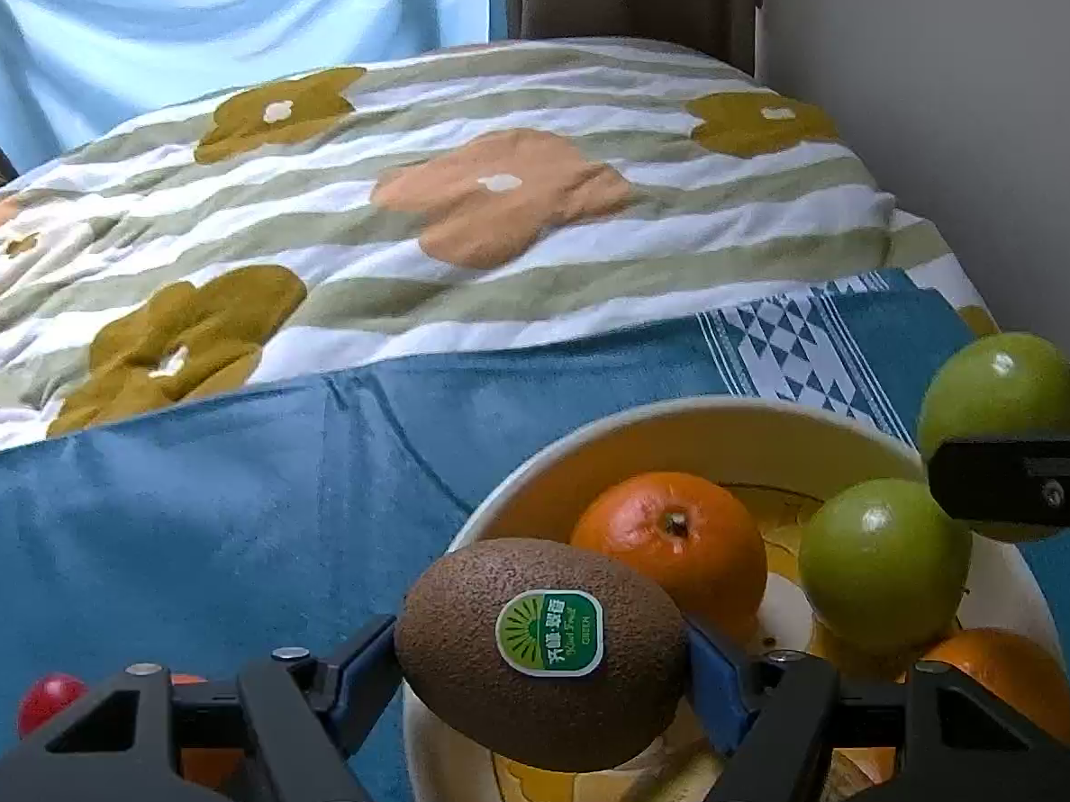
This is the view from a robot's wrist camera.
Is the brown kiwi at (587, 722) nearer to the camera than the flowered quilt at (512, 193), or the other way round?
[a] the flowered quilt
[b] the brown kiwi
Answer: b
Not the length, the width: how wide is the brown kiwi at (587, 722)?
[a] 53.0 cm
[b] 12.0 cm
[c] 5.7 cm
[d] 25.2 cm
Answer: c
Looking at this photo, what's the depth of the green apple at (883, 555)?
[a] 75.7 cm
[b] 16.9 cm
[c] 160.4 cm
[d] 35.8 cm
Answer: b
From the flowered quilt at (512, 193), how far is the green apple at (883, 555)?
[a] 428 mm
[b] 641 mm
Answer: b
